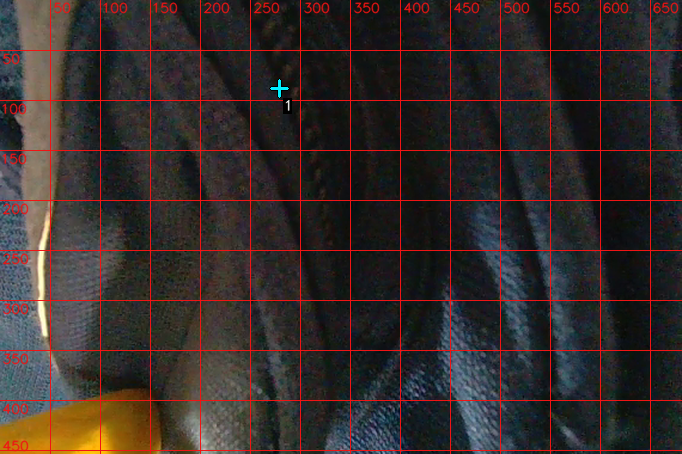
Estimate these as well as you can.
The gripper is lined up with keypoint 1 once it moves 0.010m to the left and 0.061m up.
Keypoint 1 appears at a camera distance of 0.069m.
